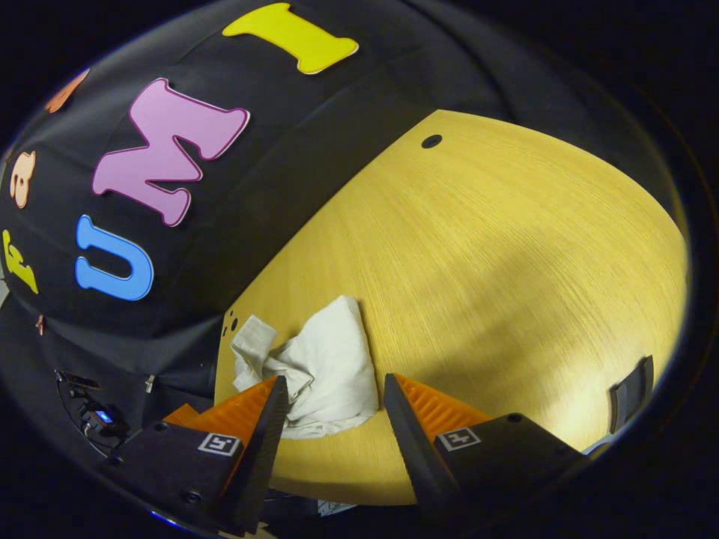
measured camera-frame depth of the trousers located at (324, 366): 10 inches
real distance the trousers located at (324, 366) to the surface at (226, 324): 29 inches
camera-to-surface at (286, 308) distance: 20 inches
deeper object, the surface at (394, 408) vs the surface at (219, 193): the surface at (219, 193)
